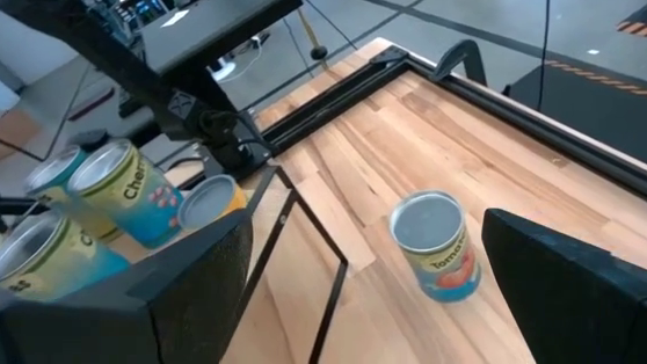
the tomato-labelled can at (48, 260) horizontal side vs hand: left
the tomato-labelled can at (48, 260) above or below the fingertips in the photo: below
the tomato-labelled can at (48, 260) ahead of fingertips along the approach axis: 151mm
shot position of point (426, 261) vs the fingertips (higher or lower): lower
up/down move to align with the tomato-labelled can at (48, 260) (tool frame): down 123mm
